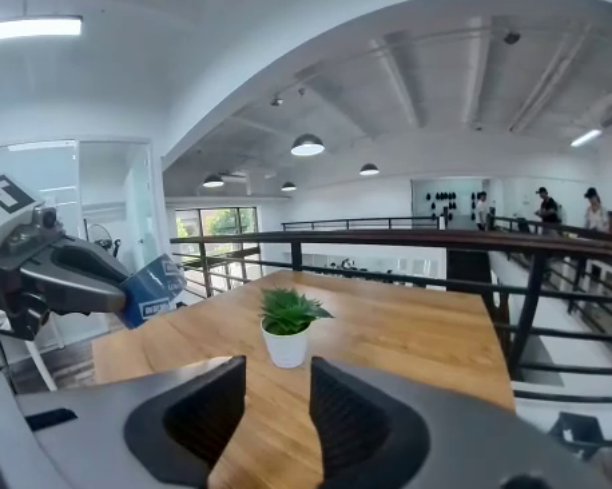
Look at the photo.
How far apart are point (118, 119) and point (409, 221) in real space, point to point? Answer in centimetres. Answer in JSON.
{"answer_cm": 643.4}
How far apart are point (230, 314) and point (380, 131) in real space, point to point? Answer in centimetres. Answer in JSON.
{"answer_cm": 595.0}
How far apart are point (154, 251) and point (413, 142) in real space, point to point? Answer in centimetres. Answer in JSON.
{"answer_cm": 626.2}
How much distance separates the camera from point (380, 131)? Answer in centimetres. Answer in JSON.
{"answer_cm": 505.9}
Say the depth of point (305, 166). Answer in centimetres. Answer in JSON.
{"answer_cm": 641.7}
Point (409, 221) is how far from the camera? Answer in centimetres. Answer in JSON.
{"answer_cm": 546.1}
